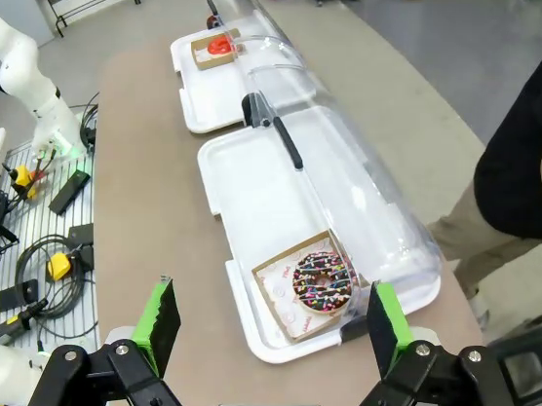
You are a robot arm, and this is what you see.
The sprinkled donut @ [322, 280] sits 50.3 cm from the camera.
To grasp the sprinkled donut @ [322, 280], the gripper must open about 8.3 cm.
